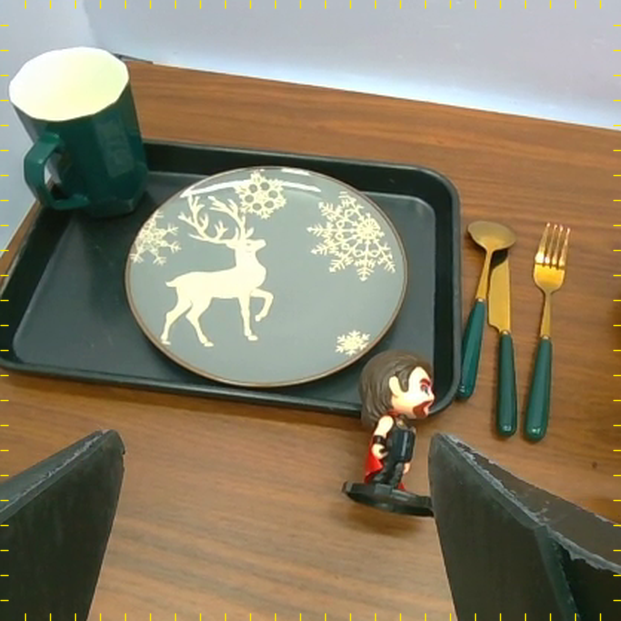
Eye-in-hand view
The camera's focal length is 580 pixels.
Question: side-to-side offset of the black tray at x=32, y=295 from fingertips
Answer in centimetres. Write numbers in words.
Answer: twenty-one centimetres to the left

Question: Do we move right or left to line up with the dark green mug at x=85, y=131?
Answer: left

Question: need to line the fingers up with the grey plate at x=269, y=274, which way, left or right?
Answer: left

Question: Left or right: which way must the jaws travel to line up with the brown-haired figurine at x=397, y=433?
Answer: right

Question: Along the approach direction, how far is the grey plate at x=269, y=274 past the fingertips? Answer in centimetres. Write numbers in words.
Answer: twenty-seven centimetres

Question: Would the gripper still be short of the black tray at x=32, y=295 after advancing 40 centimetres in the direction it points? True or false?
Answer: false

